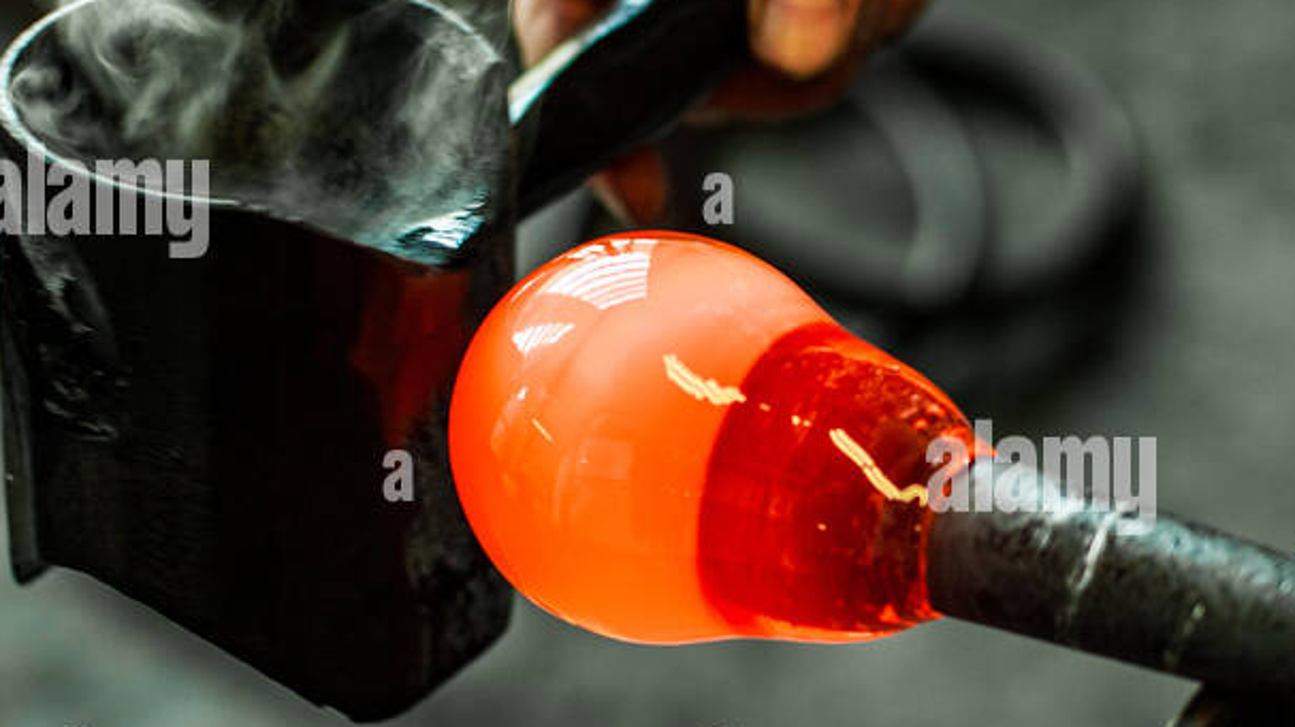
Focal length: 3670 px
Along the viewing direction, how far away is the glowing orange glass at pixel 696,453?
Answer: It's 23.3 inches away.
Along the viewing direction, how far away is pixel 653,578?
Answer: It's 23.6 inches away.
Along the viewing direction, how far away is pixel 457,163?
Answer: It's 25.8 inches away.
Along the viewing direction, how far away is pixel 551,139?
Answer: It's 27.9 inches away.
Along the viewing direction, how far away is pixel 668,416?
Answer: It's 23.2 inches away.
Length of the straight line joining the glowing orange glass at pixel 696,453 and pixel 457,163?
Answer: About 3.9 inches.
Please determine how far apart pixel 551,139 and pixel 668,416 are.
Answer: About 5.4 inches.
